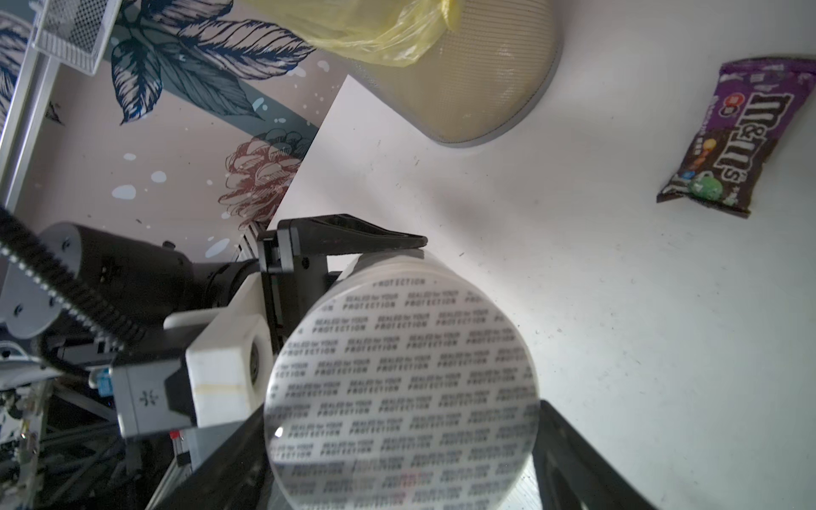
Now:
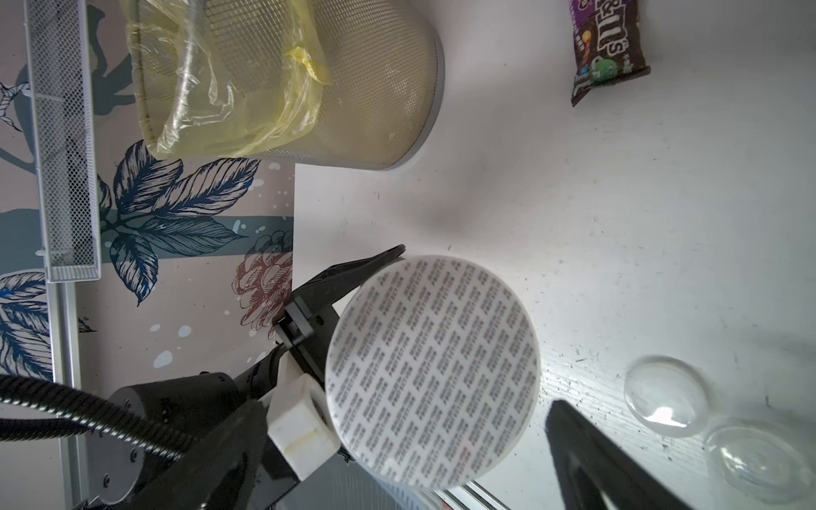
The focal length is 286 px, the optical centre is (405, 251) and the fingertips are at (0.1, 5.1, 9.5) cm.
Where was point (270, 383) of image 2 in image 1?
[227, 294]
